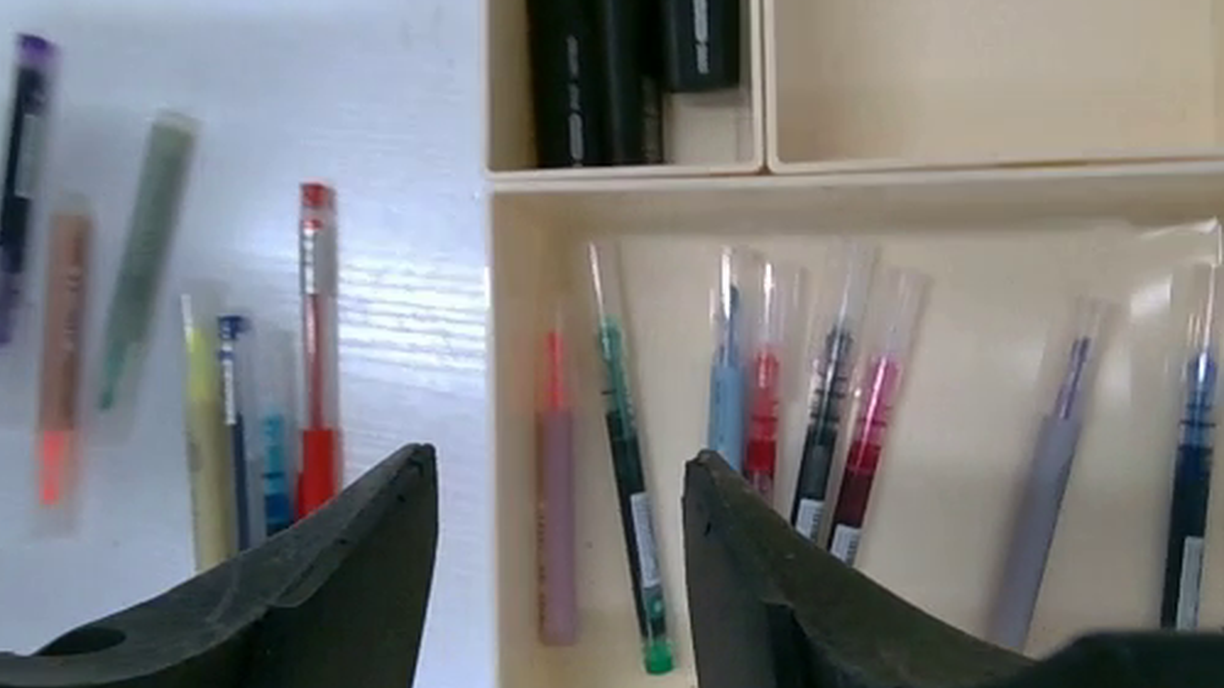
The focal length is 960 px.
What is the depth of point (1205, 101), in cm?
29.9
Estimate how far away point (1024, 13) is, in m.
0.307
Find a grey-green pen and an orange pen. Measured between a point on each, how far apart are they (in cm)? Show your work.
Grey-green pen: at (172, 138), depth ~ 33.6 cm
Orange pen: at (69, 228), depth ~ 33.9 cm
Difference across the image ~ 4.9 cm
Depth difference = 33.9 - 33.6 = 0.3 cm
Distance = sqrt(difference across the image**2 + depth difference**2) = sqrt(4.9**2 + 0.3**2) = 4.9 cm
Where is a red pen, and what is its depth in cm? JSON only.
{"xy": [324, 290], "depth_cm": 32.9}
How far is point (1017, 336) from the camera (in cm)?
30.2
